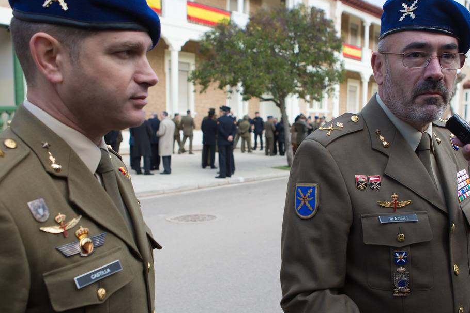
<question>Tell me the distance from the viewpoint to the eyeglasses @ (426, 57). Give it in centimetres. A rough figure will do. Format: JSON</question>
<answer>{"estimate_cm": 97}</answer>
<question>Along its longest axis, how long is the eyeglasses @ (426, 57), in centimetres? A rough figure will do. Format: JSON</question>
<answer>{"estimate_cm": 14}</answer>
